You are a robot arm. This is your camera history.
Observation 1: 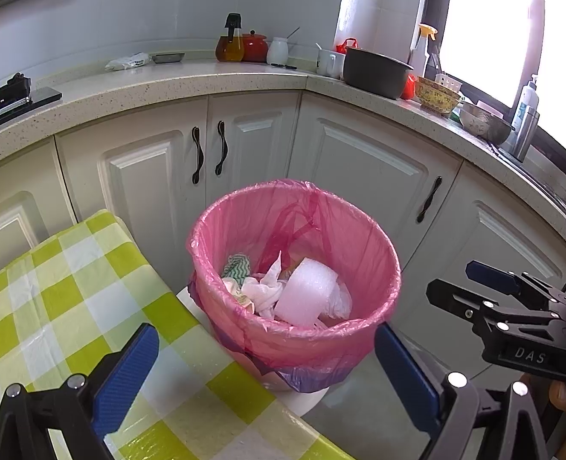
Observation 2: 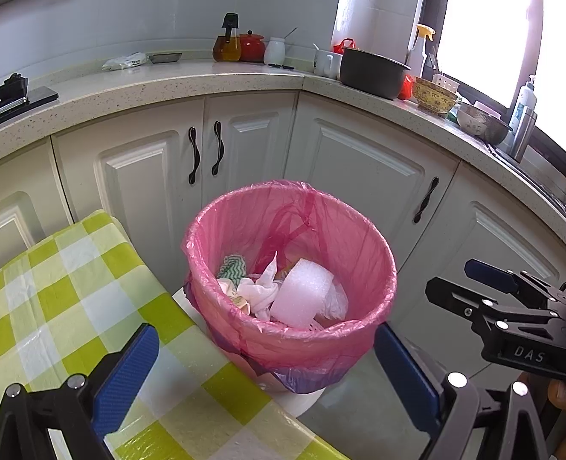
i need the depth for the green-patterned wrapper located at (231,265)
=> 39.1cm
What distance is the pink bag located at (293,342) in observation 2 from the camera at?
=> 19.6cm
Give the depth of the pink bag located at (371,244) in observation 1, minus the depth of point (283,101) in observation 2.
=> -28.8cm
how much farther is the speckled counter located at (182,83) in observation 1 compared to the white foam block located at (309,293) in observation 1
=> 7.4cm
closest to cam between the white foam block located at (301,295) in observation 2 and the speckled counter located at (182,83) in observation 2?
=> the white foam block
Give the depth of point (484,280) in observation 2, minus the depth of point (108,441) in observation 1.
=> 5.9cm
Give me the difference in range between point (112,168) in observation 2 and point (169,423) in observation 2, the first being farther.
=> 20.3cm
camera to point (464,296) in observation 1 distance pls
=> 13.4cm
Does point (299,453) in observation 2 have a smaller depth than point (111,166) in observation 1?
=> yes
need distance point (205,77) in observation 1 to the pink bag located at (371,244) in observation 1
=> 38.2cm
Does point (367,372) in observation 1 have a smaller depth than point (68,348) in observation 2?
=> no
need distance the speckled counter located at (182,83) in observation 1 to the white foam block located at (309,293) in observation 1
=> 37.6cm
